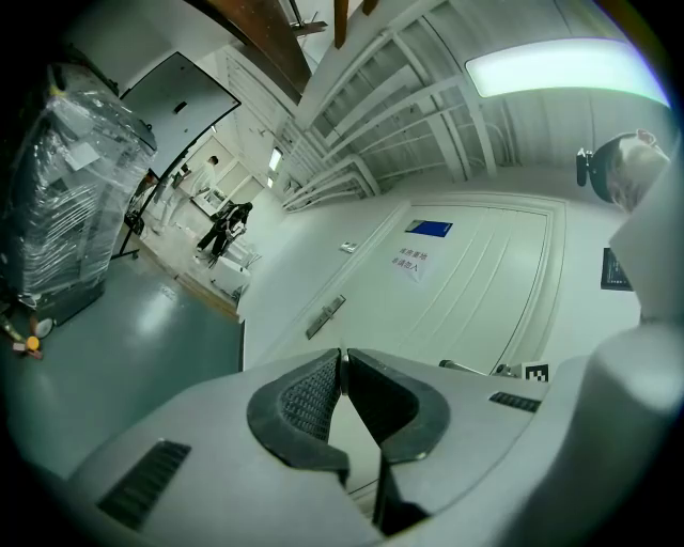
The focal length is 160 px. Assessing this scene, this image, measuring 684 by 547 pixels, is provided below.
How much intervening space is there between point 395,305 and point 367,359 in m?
0.692

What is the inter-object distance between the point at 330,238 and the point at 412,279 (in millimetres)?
1144

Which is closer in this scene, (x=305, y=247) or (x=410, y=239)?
(x=410, y=239)

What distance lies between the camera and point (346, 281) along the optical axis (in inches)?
42.50

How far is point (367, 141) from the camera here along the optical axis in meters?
1.550

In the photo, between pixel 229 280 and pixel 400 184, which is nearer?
pixel 400 184

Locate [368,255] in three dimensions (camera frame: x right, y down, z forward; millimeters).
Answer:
(184, -108, 1106)

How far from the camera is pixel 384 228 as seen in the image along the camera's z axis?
1.168 meters

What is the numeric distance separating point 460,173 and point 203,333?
2588mm

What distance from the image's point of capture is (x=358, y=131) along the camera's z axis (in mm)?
1152

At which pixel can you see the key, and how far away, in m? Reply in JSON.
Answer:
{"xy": [344, 368], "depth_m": 0.095}

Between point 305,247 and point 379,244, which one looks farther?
point 305,247

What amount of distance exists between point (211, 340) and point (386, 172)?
2.651 metres

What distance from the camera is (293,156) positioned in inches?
111.11

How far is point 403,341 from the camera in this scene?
23.45 inches

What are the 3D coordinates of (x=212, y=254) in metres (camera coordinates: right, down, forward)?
(-2.967, -0.382, 3.128)

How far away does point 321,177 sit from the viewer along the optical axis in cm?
224.4

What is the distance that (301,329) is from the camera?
41.16 inches
